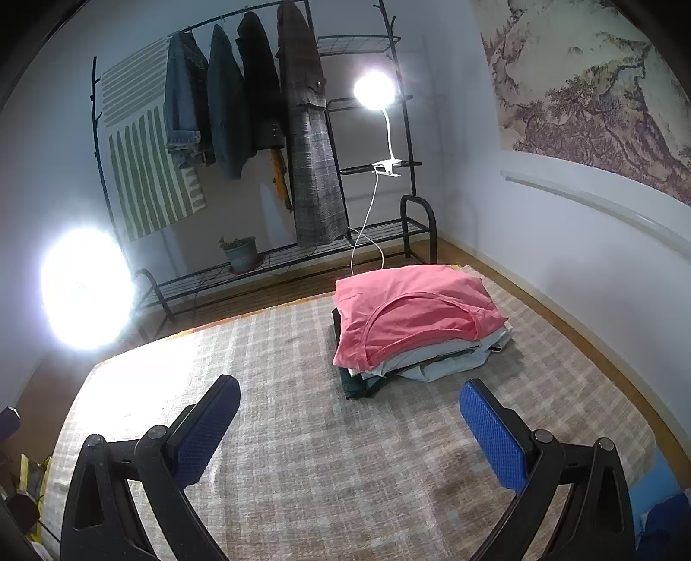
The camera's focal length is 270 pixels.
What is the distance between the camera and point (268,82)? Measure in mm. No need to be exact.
The depth is 618 mm.
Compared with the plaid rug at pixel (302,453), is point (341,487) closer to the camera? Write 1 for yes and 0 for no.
1
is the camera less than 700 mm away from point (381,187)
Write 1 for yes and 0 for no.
0
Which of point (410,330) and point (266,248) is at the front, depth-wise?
point (410,330)
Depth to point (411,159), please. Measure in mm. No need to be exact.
I'd say 1036 mm.
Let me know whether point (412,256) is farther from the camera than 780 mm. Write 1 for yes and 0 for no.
1
